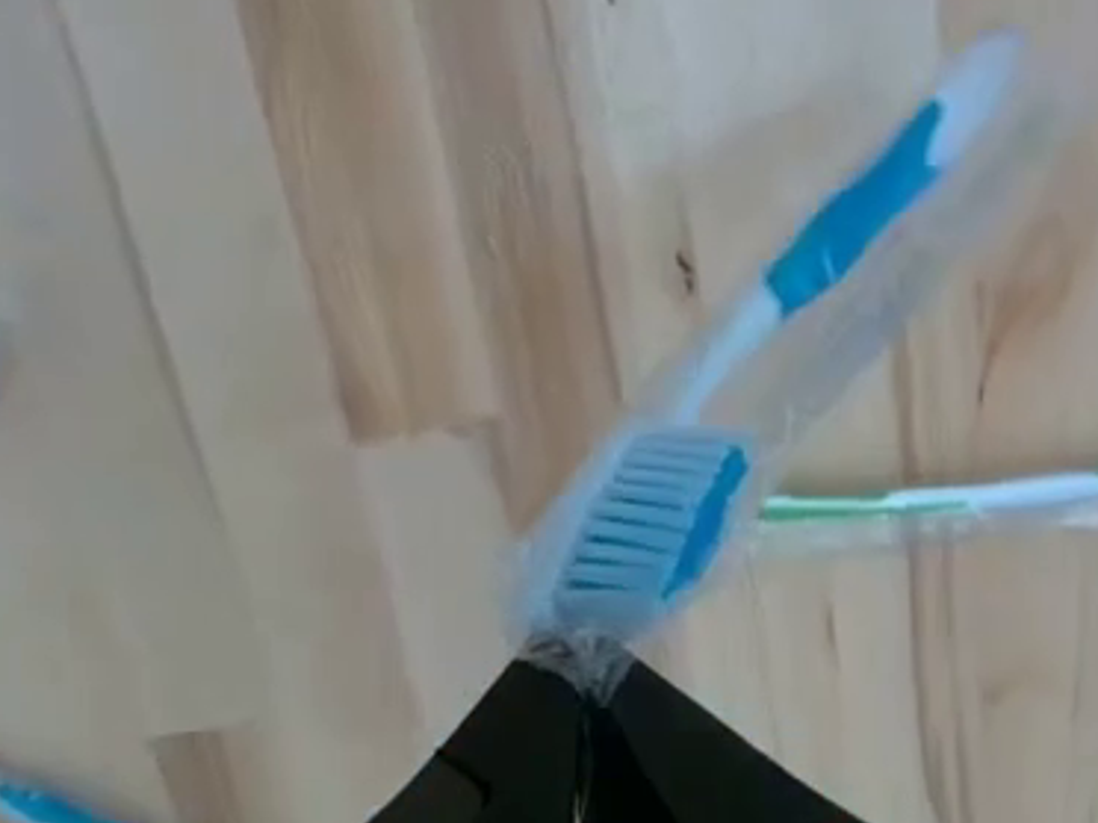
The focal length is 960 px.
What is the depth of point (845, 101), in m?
0.25
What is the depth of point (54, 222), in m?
0.26
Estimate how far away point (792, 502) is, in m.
0.28
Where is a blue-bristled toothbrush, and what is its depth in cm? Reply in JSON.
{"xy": [630, 538], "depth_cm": 10.4}
